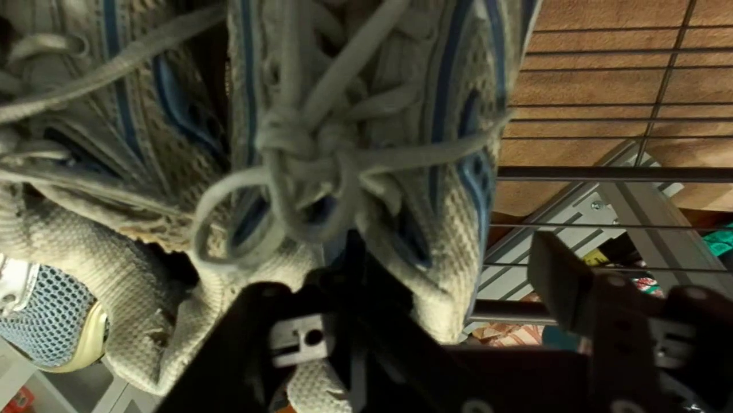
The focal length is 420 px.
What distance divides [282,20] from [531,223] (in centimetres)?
51.4

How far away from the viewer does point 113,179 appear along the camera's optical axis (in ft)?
0.374

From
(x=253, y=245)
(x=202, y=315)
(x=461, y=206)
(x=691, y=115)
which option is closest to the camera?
(x=253, y=245)

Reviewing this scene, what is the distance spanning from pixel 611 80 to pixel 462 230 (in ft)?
1.449

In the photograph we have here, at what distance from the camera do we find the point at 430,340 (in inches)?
3.54

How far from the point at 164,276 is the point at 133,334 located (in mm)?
29

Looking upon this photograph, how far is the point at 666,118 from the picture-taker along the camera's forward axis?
1.540ft

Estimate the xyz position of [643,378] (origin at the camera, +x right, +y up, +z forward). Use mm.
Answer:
(50, -31, 77)

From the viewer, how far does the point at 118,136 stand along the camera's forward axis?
12.0 centimetres

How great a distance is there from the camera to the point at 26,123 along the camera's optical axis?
0.112 m

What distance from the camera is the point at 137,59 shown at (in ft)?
0.384

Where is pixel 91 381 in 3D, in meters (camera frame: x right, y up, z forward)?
(-1.320, -0.820, 1.995)

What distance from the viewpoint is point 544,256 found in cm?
15.1

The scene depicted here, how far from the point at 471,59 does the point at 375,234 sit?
2.30 inches

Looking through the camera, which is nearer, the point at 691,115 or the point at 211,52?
the point at 211,52

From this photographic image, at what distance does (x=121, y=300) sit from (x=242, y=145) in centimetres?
10.0

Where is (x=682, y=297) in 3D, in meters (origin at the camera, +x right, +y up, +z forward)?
(0.083, -0.024, 0.112)

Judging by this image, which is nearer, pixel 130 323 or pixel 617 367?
pixel 617 367

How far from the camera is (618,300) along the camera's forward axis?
0.112m

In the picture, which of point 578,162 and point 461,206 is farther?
point 578,162

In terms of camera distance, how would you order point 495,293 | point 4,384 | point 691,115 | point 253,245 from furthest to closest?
point 4,384 > point 495,293 > point 691,115 > point 253,245

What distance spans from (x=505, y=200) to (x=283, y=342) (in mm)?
502

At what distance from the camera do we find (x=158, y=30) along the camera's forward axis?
0.396ft
